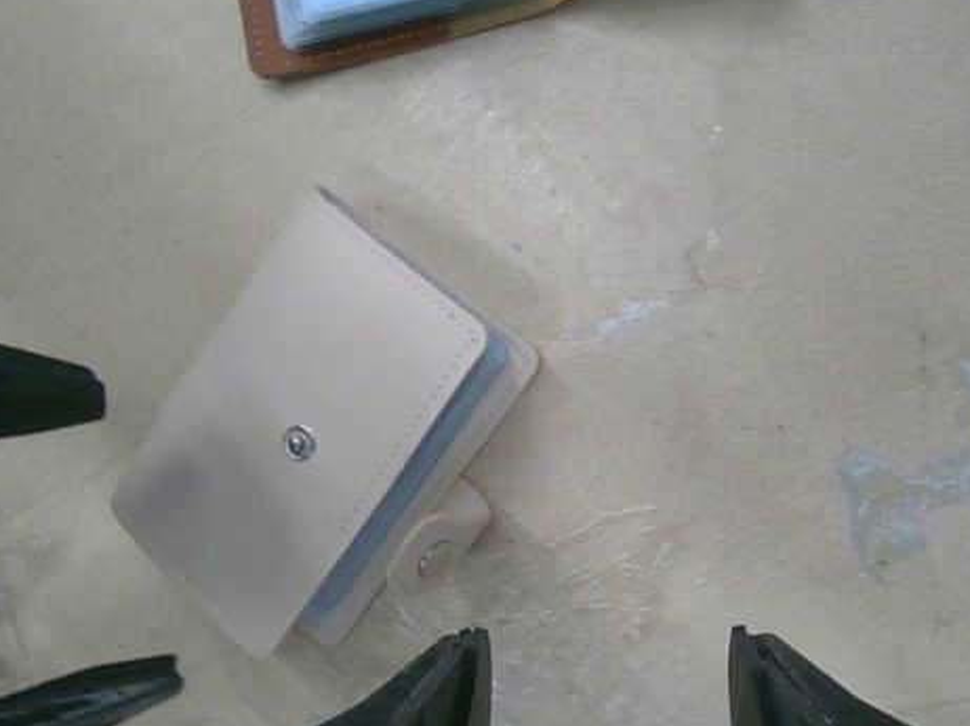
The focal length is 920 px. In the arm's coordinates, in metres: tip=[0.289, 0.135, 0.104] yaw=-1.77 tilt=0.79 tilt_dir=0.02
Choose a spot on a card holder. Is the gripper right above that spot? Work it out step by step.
Card holder: at (341, 398)
Spot straight below the gripper: (687, 598)
Error right in the image ≈ -0.084 m
Error up in the image ≈ 0.052 m
Image right, in the arm's axes = (cos(yaw), sin(yaw)) = (cos(-1.77), sin(-1.77)) = (-0.198, -0.980)
Image up, in the arm's axes = (-sin(yaw), cos(yaw)) = (0.980, -0.198)
Move = error right × image right + error up × image up = -0.084 × (-0.198, -0.980) + 0.052 × (0.980, -0.198) = (0.068, 0.072) m
Goal = tip + move = (0.289, 0.135) + (0.068, 0.072) = (0.357, 0.207) m
Length of the move = √(0.068² + 0.072²) = 0.099 m
Lined up (within 0.02 m)? 0.099 ≥ 0.02, so no
